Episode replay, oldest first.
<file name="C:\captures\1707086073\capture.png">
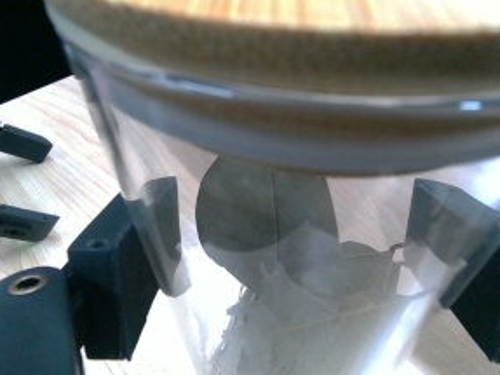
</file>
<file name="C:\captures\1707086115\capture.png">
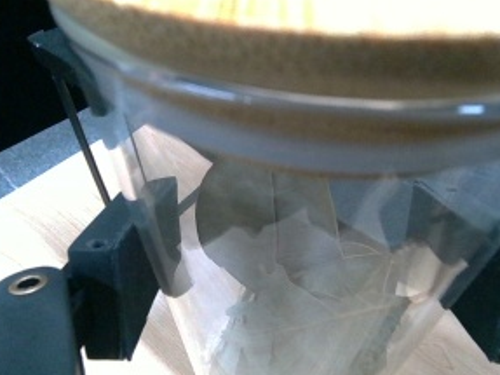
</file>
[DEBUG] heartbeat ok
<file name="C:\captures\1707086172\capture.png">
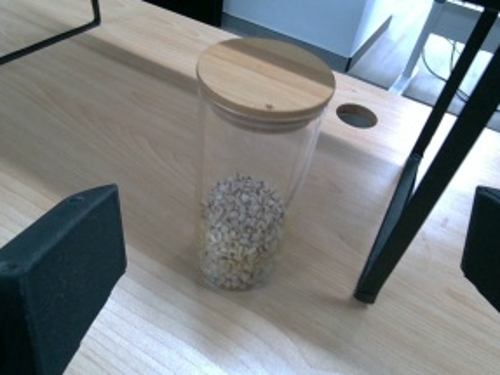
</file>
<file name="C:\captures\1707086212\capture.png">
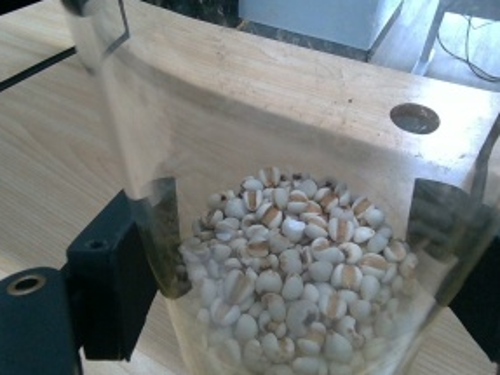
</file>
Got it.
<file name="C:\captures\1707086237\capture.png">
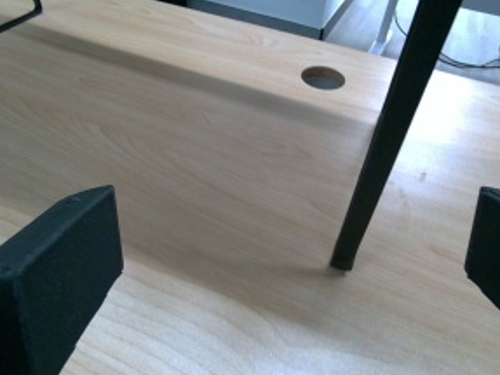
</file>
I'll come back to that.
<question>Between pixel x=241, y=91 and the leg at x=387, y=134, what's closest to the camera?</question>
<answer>the leg at x=387, y=134</answer>
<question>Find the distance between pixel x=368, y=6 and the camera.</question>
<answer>209.6 centimetres</answer>
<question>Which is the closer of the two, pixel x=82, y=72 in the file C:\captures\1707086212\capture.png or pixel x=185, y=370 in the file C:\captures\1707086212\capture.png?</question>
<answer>pixel x=185, y=370 in the file C:\captures\1707086212\capture.png</answer>
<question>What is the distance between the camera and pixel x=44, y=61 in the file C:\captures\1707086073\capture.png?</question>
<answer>118.0 centimetres</answer>
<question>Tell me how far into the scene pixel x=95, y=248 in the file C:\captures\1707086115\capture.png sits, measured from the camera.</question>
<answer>7.3 centimetres</answer>
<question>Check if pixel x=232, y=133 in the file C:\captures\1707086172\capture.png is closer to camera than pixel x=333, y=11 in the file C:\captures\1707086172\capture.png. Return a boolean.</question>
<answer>true</answer>
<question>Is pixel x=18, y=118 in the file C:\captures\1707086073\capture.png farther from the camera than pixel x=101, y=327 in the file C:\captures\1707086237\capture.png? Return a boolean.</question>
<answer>true</answer>
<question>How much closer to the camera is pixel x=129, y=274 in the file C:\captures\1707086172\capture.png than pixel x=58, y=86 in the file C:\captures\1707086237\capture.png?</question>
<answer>11.5 centimetres</answer>
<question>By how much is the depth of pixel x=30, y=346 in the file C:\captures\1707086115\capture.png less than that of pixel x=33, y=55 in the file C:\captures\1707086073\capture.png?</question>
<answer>109.0 centimetres</answer>
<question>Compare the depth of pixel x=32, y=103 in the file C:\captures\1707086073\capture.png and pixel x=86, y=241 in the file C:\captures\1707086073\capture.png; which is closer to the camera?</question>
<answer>pixel x=86, y=241 in the file C:\captures\1707086073\capture.png</answer>
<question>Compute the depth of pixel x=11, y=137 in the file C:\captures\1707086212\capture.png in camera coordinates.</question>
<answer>32.2 centimetres</answer>
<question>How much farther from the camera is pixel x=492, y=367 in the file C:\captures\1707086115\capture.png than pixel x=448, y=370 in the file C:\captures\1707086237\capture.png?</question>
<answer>9.1 centimetres</answer>
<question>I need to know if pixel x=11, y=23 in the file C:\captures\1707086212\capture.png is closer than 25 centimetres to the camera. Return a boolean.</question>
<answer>false</answer>
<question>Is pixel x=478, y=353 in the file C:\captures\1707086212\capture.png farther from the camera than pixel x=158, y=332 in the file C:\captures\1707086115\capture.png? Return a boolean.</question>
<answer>false</answer>
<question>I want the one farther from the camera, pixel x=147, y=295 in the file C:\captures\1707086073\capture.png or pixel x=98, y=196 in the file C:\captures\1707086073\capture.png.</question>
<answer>pixel x=98, y=196 in the file C:\captures\1707086073\capture.png</answer>
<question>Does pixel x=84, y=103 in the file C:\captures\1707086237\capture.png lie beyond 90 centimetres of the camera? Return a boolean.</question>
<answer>false</answer>
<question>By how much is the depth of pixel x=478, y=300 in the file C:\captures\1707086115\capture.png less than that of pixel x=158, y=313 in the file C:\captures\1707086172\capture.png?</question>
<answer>17.3 centimetres</answer>
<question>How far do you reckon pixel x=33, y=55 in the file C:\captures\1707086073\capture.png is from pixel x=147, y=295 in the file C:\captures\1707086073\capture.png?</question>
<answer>130.2 centimetres</answer>
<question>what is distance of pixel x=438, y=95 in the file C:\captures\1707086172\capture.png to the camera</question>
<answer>173.7 centimetres</answer>
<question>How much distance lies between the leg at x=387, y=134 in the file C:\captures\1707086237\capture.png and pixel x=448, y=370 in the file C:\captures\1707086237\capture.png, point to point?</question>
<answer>14.6 centimetres</answer>
